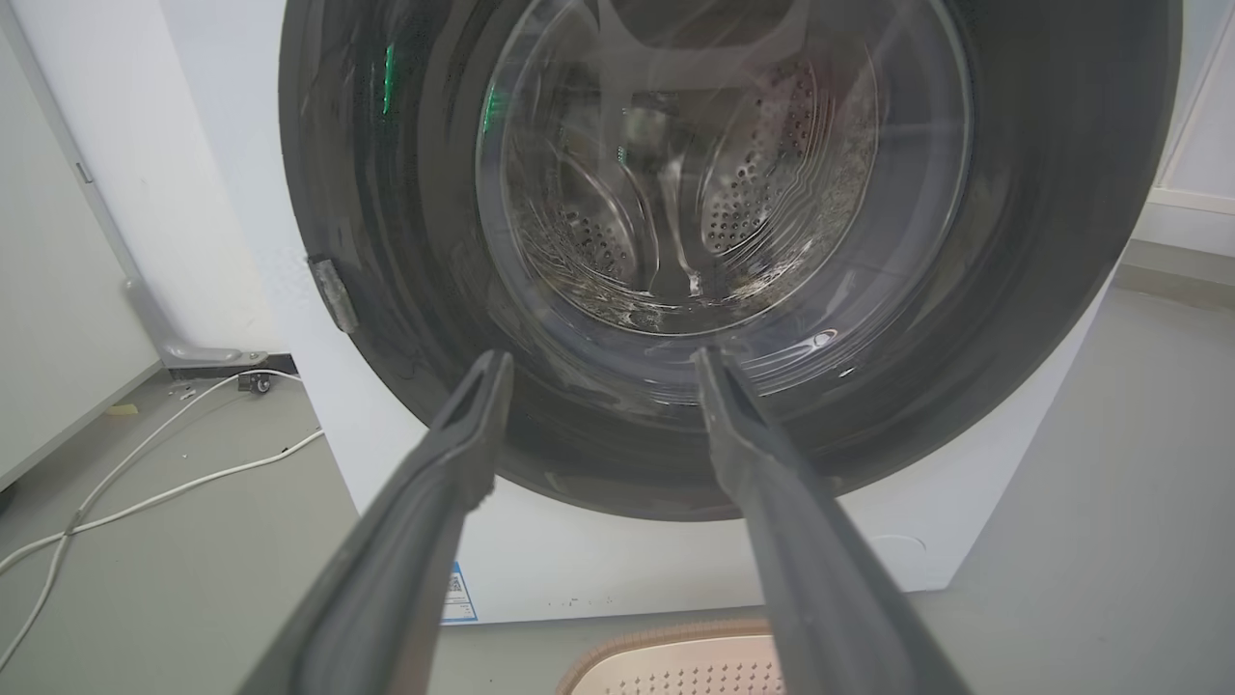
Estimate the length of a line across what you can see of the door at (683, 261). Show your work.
True span ~ 49.7 cm
Endpoints: (309, 261), (1116, 261)
Span in pixels = 1116 - 309 = 807 px
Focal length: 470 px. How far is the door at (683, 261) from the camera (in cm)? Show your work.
Depth = focal length * true span / span in pixels = 470 * 49.7 / 807 = 28.9 cm
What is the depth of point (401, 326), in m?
0.30
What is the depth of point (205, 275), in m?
0.92
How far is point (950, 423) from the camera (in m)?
0.34
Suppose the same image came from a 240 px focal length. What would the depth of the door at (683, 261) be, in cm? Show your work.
Depth = focal length * true span / span in pixels = 240 * 49.7 / 807 = 14.8 cm
